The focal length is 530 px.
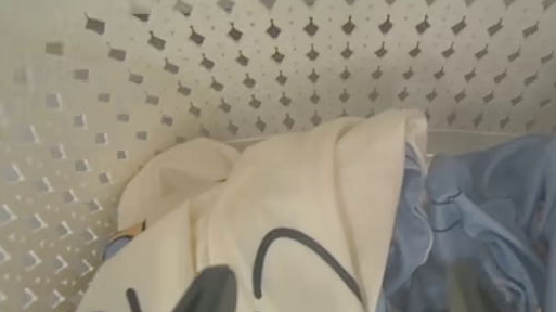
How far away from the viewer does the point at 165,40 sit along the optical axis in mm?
165

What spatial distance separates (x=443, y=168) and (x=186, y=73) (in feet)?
0.29

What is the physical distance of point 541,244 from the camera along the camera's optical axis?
0.15m

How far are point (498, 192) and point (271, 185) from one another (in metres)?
0.08

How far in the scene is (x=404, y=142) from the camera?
0.16 meters

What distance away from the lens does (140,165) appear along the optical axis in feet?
0.62

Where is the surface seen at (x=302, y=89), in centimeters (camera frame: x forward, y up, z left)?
(18.7, 2.3, -0.9)

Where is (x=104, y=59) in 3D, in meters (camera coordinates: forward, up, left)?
(0.163, 0.028, 0.049)

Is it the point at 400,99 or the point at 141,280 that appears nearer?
the point at 141,280

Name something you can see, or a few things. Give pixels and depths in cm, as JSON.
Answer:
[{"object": "cream lettered garment", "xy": [314, 183], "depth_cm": 15.8}]

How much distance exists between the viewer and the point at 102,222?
0.18m

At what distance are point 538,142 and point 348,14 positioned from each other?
76 mm

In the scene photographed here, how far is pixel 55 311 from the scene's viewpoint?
16.5cm

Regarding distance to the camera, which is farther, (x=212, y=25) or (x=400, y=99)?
(x=400, y=99)

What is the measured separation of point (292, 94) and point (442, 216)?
0.07m

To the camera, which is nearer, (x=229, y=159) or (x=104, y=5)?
(x=104, y=5)

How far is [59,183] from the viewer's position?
16.9cm

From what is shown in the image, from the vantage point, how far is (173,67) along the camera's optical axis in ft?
0.57
